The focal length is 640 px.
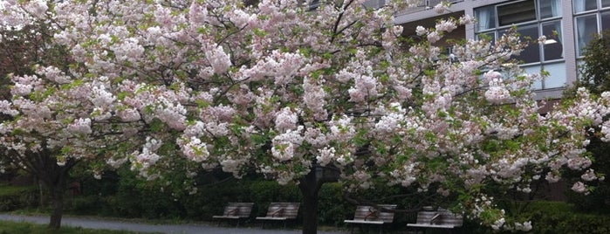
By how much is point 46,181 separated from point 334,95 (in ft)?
31.8

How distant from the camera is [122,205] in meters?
21.5

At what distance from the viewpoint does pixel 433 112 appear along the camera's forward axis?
746 cm

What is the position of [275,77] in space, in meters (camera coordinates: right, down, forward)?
(-0.36, -0.48, 7.72)

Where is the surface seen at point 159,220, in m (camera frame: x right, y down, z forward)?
(-4.59, 3.26, 20.31)

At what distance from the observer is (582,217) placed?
39.8ft

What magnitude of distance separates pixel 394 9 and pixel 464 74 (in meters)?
2.05

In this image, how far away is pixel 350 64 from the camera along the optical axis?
888 centimetres

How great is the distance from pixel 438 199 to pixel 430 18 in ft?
40.2

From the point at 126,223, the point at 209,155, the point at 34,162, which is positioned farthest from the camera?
the point at 126,223

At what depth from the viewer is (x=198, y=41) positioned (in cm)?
834

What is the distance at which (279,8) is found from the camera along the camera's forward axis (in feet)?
30.0

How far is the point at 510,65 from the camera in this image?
980 cm

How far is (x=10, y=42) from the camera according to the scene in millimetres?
13367

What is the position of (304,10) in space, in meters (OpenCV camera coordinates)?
(-0.01, -1.62, 9.86)

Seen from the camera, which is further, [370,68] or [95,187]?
[95,187]

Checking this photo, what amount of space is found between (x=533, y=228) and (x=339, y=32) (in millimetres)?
6166

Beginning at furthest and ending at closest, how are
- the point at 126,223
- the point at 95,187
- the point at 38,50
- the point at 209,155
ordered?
the point at 95,187 → the point at 126,223 → the point at 38,50 → the point at 209,155

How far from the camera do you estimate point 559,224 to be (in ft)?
41.0

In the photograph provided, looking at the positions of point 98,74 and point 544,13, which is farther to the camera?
point 544,13

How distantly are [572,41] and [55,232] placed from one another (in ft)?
46.4

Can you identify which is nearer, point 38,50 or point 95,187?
point 38,50

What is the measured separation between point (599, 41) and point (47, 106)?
997 cm
